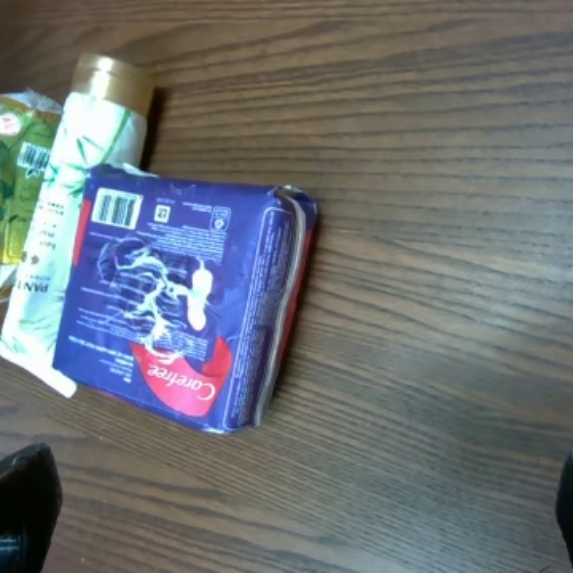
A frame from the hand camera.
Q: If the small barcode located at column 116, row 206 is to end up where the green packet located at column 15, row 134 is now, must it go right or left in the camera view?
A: Left
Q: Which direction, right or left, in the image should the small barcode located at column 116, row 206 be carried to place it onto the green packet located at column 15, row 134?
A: Left
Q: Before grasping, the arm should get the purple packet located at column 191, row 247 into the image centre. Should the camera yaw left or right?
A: Left
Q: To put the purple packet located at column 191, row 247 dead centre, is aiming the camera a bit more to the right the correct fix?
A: No
